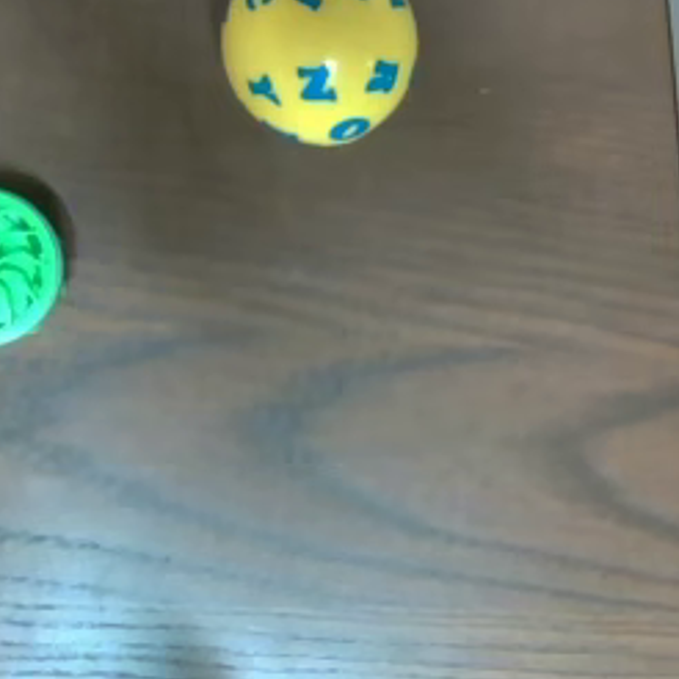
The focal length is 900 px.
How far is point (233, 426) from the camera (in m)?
0.319
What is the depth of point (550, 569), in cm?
33.6
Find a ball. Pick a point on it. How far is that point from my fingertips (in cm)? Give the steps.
Where the fingertips would meet: at (339, 573), depth ≈ 9.5 cm
Ball: at (321, 17), depth ≈ 27.2 cm
Forward = object depth - fingertip depth = 27.2 - 9.5 = 17.7 cm
Right of the fingertips ≈ -0.7 cm
Down from the fingertips ≈ -10.6 cm
Total distance = √(forward² + right² + down²) = √(17.7² + (-0.7)² + (-10.6)²) = 20.6 cm
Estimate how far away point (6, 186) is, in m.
0.313
